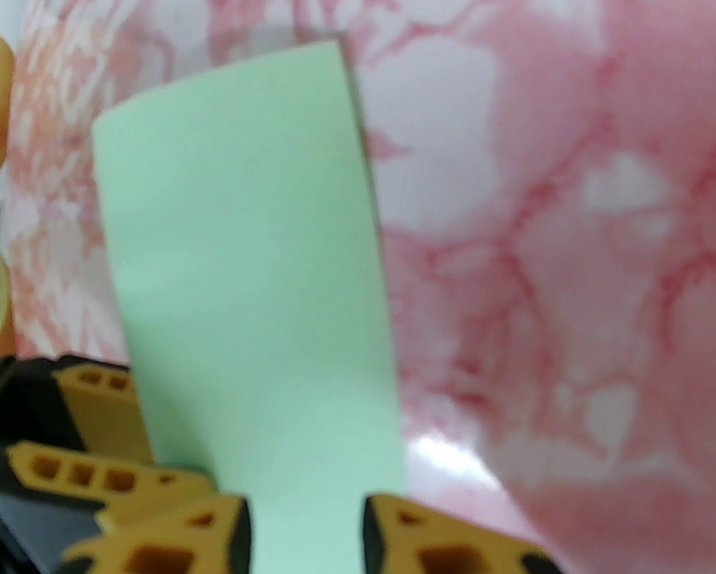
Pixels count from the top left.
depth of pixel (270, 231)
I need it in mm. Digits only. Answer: 125
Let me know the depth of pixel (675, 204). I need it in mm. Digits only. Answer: 69
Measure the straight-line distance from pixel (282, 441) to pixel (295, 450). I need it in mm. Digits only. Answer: 4
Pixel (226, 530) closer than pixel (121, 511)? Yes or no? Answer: yes
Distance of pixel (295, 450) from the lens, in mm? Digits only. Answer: 131
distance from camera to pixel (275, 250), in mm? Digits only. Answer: 125
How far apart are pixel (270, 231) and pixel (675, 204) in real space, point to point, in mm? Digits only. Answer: 95
